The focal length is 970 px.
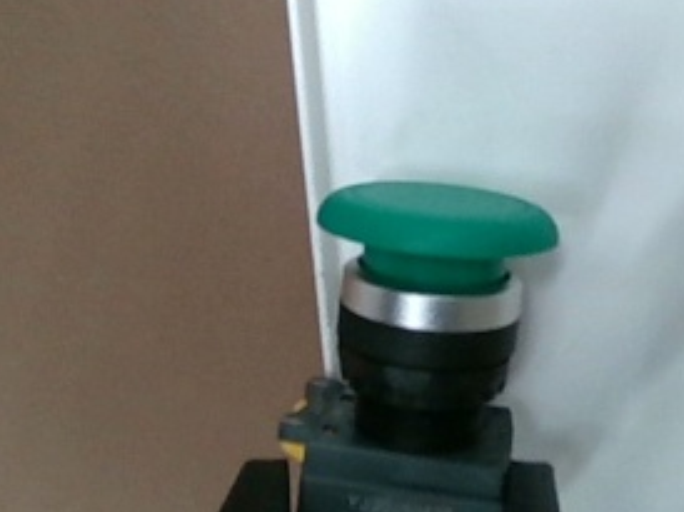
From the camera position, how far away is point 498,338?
149mm

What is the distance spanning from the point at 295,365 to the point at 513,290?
127 mm

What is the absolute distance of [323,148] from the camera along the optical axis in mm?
198

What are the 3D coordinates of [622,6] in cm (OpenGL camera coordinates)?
(5.1, 4.5, -16.7)

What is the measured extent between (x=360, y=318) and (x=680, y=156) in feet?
0.229

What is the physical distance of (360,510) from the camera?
146mm

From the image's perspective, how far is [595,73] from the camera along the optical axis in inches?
6.80

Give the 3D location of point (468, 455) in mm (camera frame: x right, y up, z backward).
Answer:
(19, -29, -145)

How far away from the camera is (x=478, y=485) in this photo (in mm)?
142

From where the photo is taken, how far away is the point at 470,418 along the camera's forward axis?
151mm

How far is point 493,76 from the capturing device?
0.179 metres

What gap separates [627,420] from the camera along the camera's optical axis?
193 millimetres

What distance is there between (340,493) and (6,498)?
201mm

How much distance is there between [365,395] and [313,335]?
0.115 meters

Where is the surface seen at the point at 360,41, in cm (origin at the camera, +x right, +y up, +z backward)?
(0.4, 4.2, -18.8)

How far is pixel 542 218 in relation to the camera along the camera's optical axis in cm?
15.1
